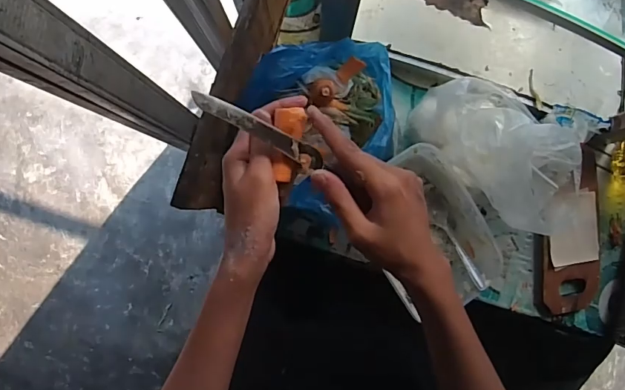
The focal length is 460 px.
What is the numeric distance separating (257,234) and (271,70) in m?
0.239

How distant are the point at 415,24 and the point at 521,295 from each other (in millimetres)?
428

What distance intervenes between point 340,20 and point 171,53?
109.5 centimetres

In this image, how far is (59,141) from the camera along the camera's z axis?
1.416 metres

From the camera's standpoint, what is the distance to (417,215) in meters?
0.359

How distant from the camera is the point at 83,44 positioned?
0.202m

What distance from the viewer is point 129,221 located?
143.0 cm

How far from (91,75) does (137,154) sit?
4.266ft

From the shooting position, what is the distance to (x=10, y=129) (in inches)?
54.90

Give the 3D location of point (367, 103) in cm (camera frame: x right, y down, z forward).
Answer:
(7.0, -11.2, 55.6)

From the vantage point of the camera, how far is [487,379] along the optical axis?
364mm

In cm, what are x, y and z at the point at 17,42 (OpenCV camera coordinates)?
(-11.6, -6.2, 14.7)

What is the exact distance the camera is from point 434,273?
35.9cm

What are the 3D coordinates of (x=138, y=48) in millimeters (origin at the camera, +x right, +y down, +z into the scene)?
(-588, -510, 1434)

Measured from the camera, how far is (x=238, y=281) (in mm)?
335

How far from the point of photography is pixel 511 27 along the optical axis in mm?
621
